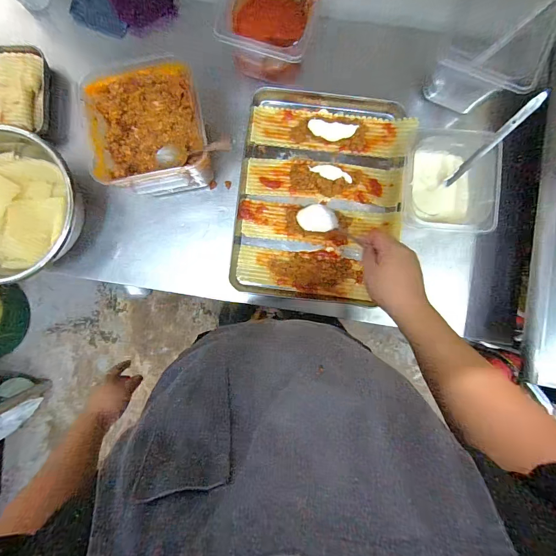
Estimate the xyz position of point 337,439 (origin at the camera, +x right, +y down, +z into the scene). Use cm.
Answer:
(4.2, 11.3, 24.4)

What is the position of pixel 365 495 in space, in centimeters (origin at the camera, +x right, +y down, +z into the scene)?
(5.3, 13.3, 21.6)

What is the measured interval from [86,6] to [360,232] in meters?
0.700

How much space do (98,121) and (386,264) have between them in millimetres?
488

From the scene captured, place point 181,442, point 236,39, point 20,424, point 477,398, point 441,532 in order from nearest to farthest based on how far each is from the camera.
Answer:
point 441,532, point 181,442, point 477,398, point 236,39, point 20,424

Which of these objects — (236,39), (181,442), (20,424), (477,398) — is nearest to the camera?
(181,442)

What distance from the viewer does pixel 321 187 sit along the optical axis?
2.102ft

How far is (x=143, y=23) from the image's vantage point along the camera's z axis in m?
0.634

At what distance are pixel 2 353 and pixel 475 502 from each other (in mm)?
1637

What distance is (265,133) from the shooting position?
25.26 inches

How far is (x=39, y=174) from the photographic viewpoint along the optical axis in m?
0.589

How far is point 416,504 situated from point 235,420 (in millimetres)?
129

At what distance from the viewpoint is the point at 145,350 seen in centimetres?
137.3

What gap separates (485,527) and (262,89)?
670 millimetres

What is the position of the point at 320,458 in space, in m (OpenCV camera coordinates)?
(0.028, 0.120, 0.233)

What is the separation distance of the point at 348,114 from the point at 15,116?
24.69 inches

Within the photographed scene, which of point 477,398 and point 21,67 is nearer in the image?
point 477,398

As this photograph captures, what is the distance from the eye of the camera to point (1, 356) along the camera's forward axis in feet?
4.262

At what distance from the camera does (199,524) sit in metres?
0.199

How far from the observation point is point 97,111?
19.51 inches

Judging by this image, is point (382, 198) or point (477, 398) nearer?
point (477, 398)

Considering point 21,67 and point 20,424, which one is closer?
point 21,67

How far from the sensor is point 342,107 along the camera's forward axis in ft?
2.164
